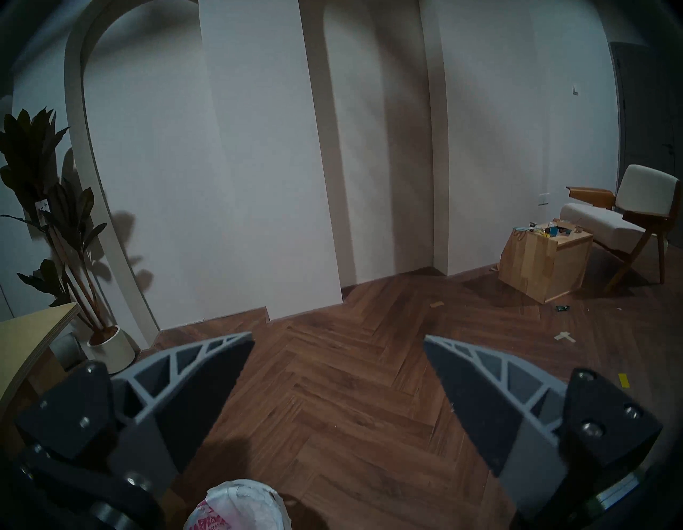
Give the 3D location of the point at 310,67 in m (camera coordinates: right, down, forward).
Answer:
(-0.155, -1.123, 1.358)

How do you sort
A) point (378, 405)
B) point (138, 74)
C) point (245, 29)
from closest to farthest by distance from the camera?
point (378, 405), point (245, 29), point (138, 74)

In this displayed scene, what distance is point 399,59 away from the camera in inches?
56.86

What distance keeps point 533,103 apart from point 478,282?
134.7 cm

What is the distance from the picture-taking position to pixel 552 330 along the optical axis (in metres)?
1.176

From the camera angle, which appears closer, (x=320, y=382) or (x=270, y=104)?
(x=320, y=382)

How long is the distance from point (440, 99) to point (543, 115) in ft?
2.972

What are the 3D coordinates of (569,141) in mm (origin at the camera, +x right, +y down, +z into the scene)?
(2163, -1151, 2004)

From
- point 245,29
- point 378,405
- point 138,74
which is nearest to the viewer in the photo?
point 378,405

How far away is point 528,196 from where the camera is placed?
5.941 ft

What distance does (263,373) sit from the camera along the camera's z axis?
122.9cm

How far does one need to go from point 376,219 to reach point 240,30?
4.339 feet

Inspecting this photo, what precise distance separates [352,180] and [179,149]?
3.400 feet

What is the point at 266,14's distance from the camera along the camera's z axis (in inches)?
41.31

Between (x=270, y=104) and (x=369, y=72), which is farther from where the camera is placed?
(x=369, y=72)

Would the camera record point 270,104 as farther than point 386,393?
Yes

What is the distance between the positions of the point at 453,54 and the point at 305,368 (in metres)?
1.930

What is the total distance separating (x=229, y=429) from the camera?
0.960 m

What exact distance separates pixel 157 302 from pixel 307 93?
62.30 inches

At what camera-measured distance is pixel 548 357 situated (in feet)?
3.394

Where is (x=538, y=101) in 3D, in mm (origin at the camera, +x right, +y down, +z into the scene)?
(1440, -1178, 1552)

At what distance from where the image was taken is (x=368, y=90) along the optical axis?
1477mm

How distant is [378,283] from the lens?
6.217ft
